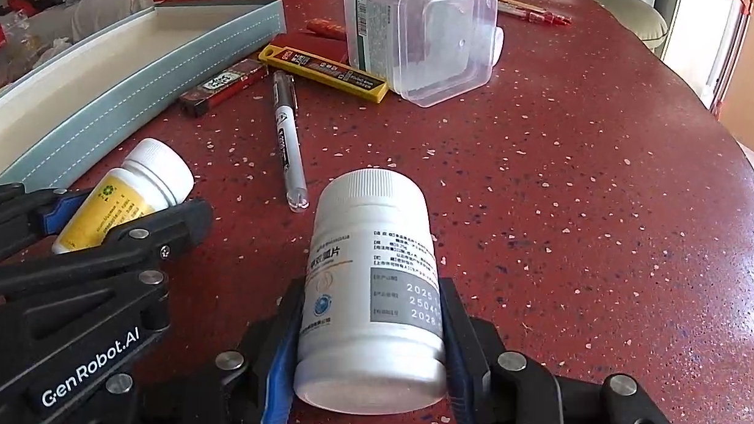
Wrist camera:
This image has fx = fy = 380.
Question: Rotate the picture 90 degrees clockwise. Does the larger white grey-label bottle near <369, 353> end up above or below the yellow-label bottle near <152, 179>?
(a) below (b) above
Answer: a

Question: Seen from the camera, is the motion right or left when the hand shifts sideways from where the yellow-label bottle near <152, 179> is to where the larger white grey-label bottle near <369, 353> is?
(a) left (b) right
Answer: b

